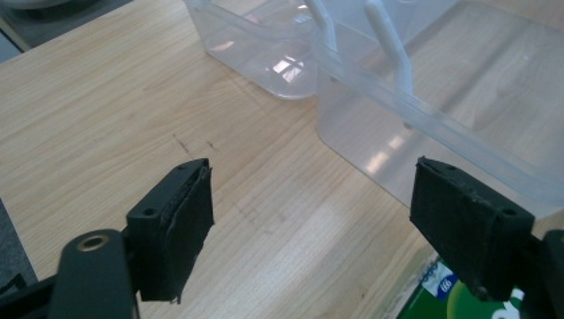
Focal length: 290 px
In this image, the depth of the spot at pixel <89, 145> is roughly 28.4 cm.
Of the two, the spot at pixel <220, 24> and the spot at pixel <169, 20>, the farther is the spot at pixel <169, 20>.
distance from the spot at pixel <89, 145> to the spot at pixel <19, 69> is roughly 17.6 cm
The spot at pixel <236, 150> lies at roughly 27.2 cm from the camera.
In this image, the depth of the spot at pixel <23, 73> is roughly 34.7 cm.
